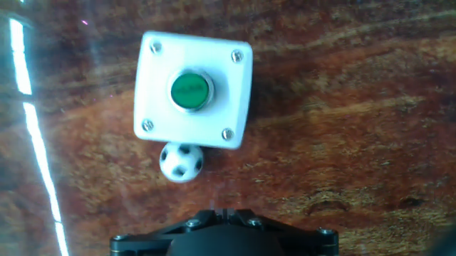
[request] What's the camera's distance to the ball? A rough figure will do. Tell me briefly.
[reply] Roughly 24 cm from the viewpoint.
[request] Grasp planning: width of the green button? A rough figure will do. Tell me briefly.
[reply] Just about 2 cm.
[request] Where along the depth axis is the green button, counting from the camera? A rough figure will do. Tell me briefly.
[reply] Looks like 20 cm.
